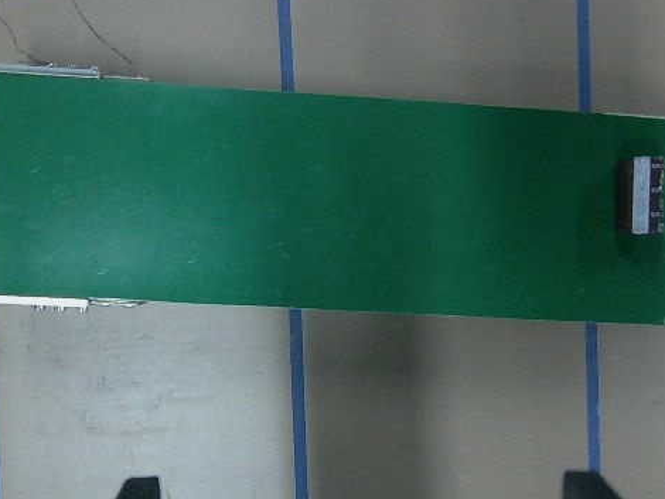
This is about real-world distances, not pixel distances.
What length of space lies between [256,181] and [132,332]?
0.168m

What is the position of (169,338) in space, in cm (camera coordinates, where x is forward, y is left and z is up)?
(51.5, 13.0, -7.1)

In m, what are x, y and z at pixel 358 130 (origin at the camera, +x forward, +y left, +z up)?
(0.457, -0.018, 0.083)

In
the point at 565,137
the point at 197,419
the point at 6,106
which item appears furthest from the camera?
the point at 197,419

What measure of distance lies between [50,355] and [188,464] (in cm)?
13.9

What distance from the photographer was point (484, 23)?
1.770ft

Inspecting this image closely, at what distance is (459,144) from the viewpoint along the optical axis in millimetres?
464

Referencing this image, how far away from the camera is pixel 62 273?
43.7 cm

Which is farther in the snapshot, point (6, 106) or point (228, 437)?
point (228, 437)

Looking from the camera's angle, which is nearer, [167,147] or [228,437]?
[167,147]

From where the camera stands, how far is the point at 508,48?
1.776ft

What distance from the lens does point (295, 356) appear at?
0.525 metres

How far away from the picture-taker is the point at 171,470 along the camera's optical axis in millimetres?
516

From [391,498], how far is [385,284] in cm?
19.3

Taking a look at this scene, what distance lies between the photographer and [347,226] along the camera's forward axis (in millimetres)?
455

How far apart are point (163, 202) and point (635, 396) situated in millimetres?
413

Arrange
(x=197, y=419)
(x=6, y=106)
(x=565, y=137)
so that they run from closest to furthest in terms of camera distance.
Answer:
(x=6, y=106)
(x=565, y=137)
(x=197, y=419)

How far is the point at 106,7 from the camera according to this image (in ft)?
1.673

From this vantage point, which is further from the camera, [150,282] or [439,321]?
[439,321]

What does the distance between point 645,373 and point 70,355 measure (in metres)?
0.469

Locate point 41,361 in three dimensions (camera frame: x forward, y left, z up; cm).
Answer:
(50.6, 22.9, -8.8)

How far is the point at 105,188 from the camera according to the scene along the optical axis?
440mm

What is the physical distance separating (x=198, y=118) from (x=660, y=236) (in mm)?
339
